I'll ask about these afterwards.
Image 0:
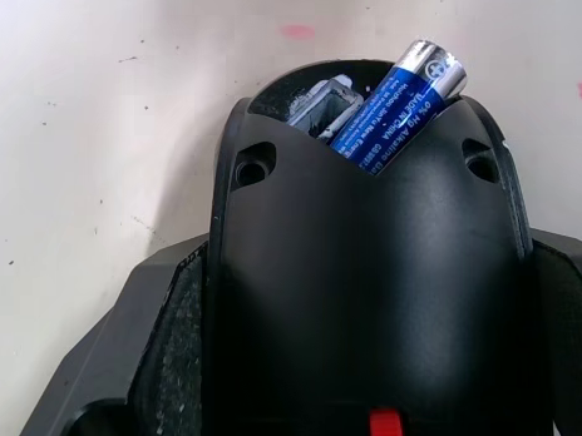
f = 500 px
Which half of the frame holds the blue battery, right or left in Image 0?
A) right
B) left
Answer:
A
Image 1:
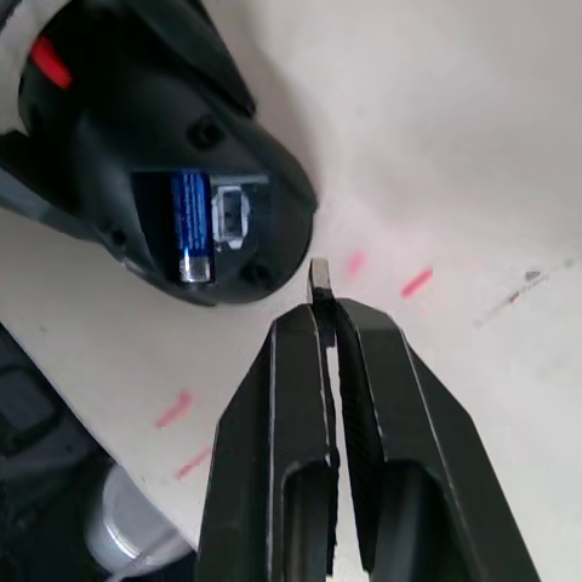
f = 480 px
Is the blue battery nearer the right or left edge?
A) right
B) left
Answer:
B
